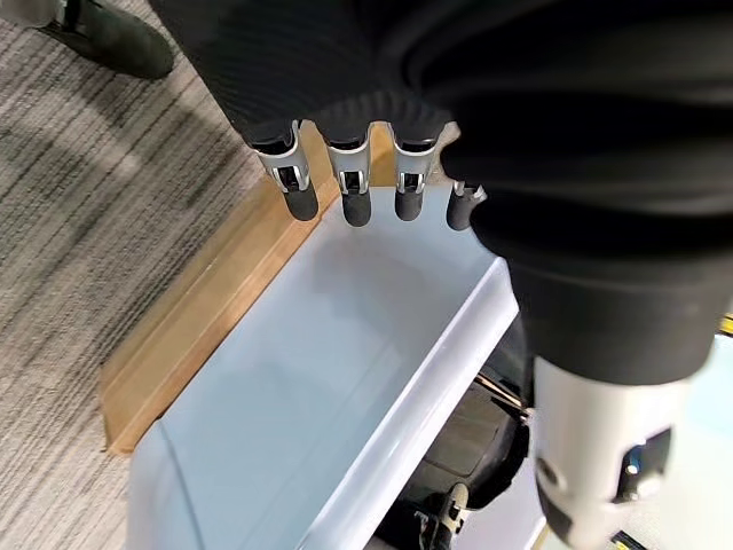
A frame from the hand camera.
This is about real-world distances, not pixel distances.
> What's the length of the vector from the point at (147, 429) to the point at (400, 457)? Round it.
around 34 cm
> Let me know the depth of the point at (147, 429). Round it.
around 40 cm
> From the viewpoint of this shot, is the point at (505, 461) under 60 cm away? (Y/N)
Y
